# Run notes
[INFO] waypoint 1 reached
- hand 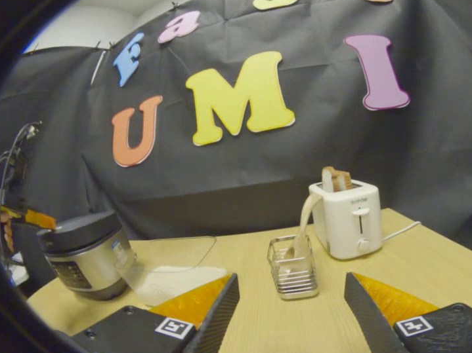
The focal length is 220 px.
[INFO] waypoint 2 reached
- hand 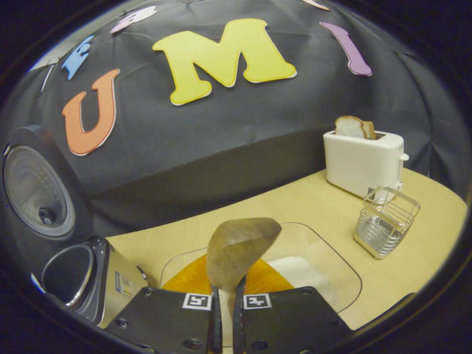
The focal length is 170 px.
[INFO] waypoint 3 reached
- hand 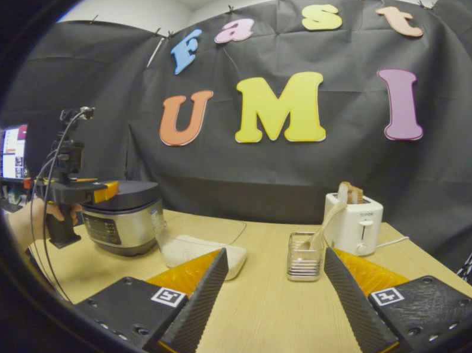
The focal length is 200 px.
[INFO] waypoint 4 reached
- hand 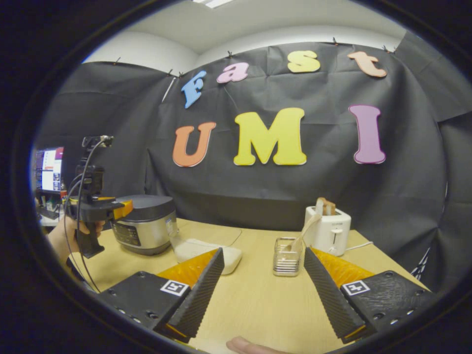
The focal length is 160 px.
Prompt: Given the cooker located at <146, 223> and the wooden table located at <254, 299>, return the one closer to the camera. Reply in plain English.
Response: Between the cooker located at <146, 223> and the wooden table located at <254, 299>, the one closer to the camera is the wooden table.

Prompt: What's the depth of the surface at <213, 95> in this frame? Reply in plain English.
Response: The camera is separated from the surface at <213, 95> by 0.925 metres.

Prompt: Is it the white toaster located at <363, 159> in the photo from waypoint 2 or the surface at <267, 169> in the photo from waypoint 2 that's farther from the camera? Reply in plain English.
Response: Seen from the camera, of the white toaster located at <363, 159> in the photo from waypoint 2 and the surface at <267, 169> in the photo from waypoint 2 the further one is the surface at <267, 169> in the photo from waypoint 2.

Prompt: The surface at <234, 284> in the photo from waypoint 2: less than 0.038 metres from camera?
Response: nope

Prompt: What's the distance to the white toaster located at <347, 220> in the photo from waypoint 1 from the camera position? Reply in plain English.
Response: The white toaster located at <347, 220> in the photo from waypoint 1 lies at roughly 0.374 metres from the camera.

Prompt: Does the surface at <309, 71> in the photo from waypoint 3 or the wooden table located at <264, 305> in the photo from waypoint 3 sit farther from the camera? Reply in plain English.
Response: As for the surface at <309, 71> in the photo from waypoint 3 and the wooden table located at <264, 305> in the photo from waypoint 3, the farther away is the surface at <309, 71> in the photo from waypoint 3.

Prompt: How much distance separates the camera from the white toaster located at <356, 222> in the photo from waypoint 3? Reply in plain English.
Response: The white toaster located at <356, 222> in the photo from waypoint 3 lies at roughly 0.389 metres from the camera.

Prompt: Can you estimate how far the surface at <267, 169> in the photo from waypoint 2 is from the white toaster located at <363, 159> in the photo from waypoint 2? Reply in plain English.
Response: Going straight from the white toaster located at <363, 159> in the photo from waypoint 2 to the surface at <267, 169> in the photo from waypoint 2 covers 0.275 metres.

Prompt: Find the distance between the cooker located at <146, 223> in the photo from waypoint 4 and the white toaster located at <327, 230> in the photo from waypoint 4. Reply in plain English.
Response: The cooker located at <146, 223> in the photo from waypoint 4 and the white toaster located at <327, 230> in the photo from waypoint 4 are 0.565 metres apart.

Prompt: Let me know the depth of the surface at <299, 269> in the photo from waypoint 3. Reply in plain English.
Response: The surface at <299, 269> in the photo from waypoint 3 sits 0.348 metres from the camera.

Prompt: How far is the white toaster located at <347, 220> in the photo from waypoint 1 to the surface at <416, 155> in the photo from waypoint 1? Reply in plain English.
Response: The white toaster located at <347, 220> in the photo from waypoint 1 and the surface at <416, 155> in the photo from waypoint 1 sit about 0.379 metres from each other.

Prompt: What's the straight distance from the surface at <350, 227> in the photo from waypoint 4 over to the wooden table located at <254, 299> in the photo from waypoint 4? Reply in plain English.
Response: The straight-line distance between the surface at <350, 227> in the photo from waypoint 4 and the wooden table located at <254, 299> in the photo from waypoint 4 is 0.588 metres.

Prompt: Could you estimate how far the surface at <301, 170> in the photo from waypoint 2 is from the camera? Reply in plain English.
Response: Along the camera's viewing axis, the surface at <301, 170> in the photo from waypoint 2 is 0.502 metres out.

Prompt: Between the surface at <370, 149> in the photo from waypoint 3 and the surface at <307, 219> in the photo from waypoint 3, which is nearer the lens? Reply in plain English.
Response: Between the surface at <370, 149> in the photo from waypoint 3 and the surface at <307, 219> in the photo from waypoint 3, the nearer to the camera turns out to be the surface at <370, 149> in the photo from waypoint 3.

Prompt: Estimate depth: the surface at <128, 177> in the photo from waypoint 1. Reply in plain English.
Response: As far as I can tell, the surface at <128, 177> in the photo from waypoint 1 is 0.844 metres from the camera.

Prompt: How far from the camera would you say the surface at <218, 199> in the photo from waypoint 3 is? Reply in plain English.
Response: The estimated depth of the surface at <218, 199> in the photo from waypoint 3 from the camera is 0.831 metres.

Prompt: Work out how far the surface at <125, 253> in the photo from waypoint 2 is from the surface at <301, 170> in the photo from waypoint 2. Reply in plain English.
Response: As the crow flies, the surface at <125, 253> in the photo from waypoint 2 to the surface at <301, 170> in the photo from waypoint 2 is 0.613 metres.

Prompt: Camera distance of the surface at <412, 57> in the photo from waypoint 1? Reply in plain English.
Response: The depth of the surface at <412, 57> in the photo from waypoint 1 is 0.406 metres.

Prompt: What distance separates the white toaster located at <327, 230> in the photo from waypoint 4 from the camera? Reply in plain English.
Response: As far as I can tell, the white toaster located at <327, 230> in the photo from waypoint 4 is 0.397 metres from the camera.

